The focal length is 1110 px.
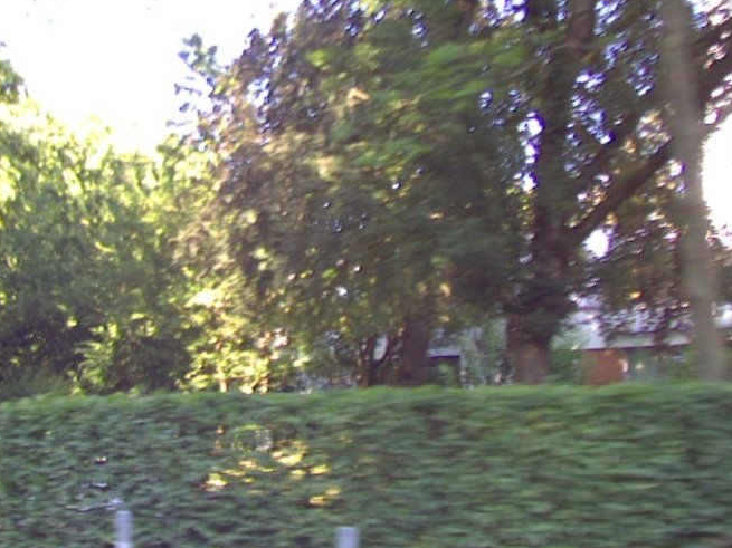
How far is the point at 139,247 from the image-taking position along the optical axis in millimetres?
29472

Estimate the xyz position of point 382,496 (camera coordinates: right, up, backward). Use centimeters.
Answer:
(12, -155, -802)

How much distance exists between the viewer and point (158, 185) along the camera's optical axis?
3005cm

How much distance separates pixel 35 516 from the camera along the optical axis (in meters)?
9.80

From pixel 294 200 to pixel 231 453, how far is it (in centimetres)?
1117

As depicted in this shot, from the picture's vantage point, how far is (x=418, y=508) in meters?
7.98

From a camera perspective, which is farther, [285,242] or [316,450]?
[285,242]

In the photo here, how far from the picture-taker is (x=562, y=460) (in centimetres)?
732

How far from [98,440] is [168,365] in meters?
21.8

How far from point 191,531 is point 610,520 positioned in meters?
3.40

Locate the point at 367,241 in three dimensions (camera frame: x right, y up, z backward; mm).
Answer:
(-38, 505, -18627)

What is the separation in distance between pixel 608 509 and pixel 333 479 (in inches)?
79.5

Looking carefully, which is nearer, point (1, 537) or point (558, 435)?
point (558, 435)

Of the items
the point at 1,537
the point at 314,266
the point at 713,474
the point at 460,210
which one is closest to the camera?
the point at 713,474

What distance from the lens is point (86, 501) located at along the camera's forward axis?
9491 millimetres

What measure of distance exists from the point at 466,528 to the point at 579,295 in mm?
9922

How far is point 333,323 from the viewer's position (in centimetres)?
2253

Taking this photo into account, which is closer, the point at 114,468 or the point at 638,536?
the point at 638,536

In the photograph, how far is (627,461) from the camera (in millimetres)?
7257

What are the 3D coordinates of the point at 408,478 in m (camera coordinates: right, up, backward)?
(0.30, -1.44, -8.20)

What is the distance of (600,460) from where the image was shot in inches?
284

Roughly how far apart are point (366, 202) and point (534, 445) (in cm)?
1023

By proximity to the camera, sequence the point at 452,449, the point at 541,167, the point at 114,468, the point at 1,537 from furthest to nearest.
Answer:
the point at 541,167 > the point at 1,537 > the point at 114,468 > the point at 452,449
